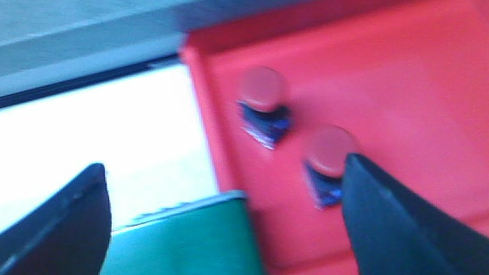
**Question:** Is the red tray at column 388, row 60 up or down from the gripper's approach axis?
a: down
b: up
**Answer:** a: down

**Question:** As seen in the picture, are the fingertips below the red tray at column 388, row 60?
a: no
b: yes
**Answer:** b: yes

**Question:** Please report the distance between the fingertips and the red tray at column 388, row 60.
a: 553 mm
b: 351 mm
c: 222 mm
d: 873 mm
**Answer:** b: 351 mm

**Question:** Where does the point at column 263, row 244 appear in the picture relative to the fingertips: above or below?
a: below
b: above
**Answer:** a: below

